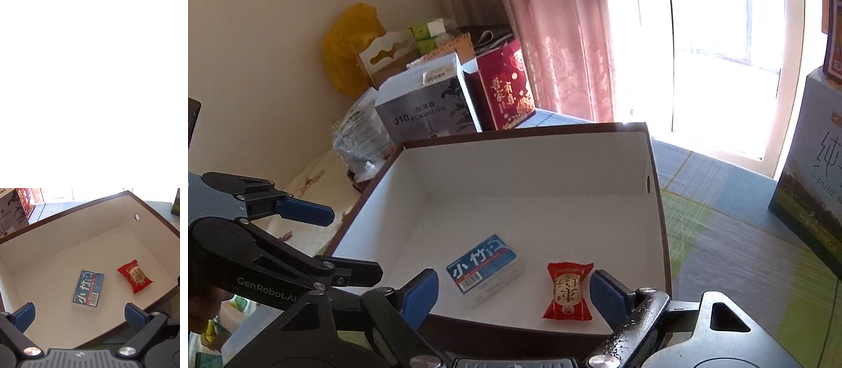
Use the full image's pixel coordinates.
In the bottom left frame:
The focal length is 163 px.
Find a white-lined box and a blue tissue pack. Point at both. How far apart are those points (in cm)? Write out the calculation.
White-lined box: at (48, 249), depth ≈ 37.9 cm
Blue tissue pack: at (89, 294), depth ≈ 31.0 cm
Difference across the image ≈ 13.1 cm
Depth difference = 37.9 - 31.0 = 6.9 cm
Straight-line distance = sqrt(difference across the image^2 + depth difference^2) = sqrt(13.1^2 + 6.9^2) = 14.8 cm
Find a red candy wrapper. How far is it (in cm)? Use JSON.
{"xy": [134, 276], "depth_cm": 32.6}
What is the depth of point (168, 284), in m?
0.33
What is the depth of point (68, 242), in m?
0.40
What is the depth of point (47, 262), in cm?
39.5
